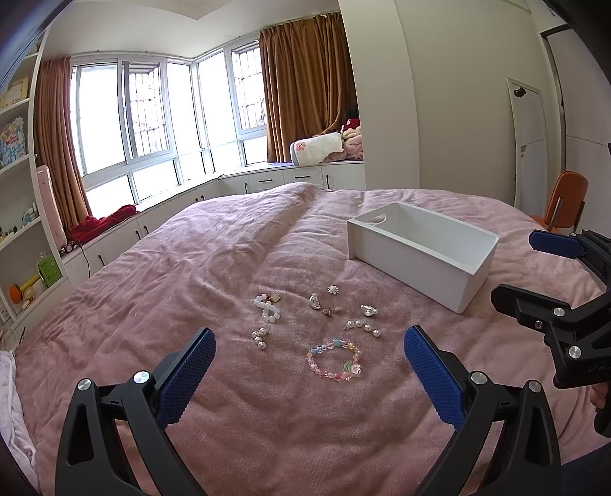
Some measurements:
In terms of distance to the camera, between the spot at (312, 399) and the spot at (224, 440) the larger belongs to the spot at (312, 399).
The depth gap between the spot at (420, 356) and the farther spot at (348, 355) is 0.226 m.
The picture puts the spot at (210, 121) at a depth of 2.455 m.
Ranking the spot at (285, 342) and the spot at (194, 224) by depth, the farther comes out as the spot at (194, 224).
